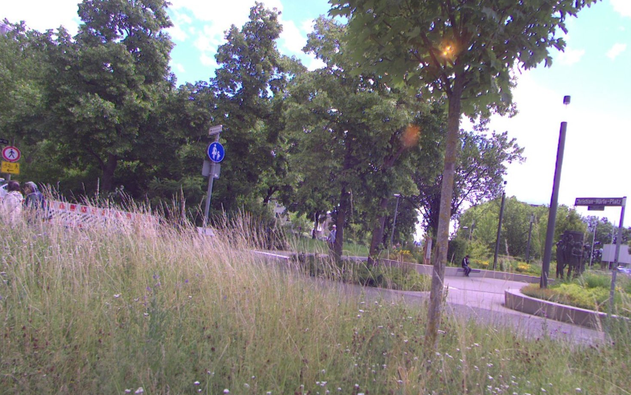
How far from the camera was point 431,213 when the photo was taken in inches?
1182

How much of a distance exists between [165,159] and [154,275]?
1678 centimetres

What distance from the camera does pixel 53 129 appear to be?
19801 mm

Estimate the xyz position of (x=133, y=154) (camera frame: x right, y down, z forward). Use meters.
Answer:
(-8.32, -1.87, 20.53)

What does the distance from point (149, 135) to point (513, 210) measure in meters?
66.4

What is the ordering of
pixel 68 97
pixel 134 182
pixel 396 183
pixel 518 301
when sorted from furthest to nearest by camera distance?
pixel 134 182 > pixel 68 97 > pixel 396 183 > pixel 518 301

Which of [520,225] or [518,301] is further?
[520,225]

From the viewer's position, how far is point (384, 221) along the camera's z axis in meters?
14.3

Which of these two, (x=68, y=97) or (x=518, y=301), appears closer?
(x=518, y=301)

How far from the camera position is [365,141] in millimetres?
13972

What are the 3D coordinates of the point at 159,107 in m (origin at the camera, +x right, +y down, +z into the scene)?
(-7.00, -3.88, 20.15)

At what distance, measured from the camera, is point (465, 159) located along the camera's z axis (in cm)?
2674

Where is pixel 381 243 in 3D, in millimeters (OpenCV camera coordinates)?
(2275, 1499, 14165)

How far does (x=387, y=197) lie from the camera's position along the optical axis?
46.9 ft

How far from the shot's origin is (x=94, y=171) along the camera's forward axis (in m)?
24.5

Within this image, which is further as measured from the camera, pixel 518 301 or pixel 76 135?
pixel 76 135

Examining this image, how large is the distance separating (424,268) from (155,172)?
16.0 m

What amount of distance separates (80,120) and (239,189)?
26.1 ft

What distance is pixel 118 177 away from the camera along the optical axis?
26.8 m

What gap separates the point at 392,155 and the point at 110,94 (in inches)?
517

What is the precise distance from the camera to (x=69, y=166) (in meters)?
24.5

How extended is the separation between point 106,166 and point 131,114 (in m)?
8.26

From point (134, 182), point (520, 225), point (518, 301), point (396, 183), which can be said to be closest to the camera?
point (518, 301)
